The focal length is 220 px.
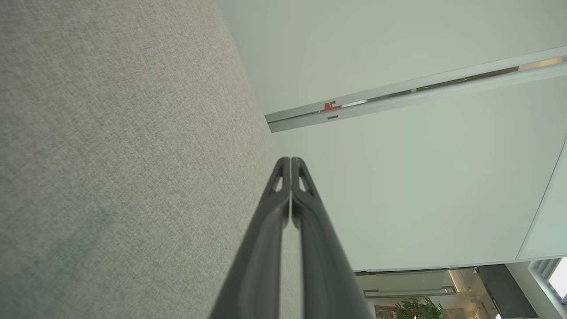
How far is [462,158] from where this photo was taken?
0.754 metres

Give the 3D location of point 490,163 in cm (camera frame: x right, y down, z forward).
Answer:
(74.7, 4.7, 74.9)

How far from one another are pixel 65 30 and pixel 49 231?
0.385 ft

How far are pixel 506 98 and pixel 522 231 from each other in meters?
0.722

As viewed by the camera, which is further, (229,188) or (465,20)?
(465,20)

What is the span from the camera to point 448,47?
22.72 inches

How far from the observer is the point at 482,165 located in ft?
2.491

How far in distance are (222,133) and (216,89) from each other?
0.187 ft

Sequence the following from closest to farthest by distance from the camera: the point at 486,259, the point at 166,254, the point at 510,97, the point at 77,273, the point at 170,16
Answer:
the point at 77,273 → the point at 166,254 → the point at 170,16 → the point at 510,97 → the point at 486,259

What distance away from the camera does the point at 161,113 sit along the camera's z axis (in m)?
0.181

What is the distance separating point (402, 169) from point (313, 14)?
622 mm

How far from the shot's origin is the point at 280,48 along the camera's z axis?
63.9cm

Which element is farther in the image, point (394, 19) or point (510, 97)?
point (510, 97)

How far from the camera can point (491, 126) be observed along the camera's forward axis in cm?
67.9

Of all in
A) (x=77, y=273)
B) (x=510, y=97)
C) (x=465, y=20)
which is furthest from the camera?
(x=510, y=97)

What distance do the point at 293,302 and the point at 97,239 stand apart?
1.208ft

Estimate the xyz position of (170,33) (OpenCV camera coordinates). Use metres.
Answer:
(-0.112, -0.116, 0.208)

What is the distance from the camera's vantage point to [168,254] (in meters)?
0.166

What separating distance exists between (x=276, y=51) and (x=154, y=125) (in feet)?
1.820

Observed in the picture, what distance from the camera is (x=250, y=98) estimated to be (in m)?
0.369

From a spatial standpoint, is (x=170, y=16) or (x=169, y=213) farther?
(x=170, y=16)

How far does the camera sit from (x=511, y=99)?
0.625 metres

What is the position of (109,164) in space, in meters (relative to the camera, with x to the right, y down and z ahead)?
(-0.114, 0.009, 0.137)
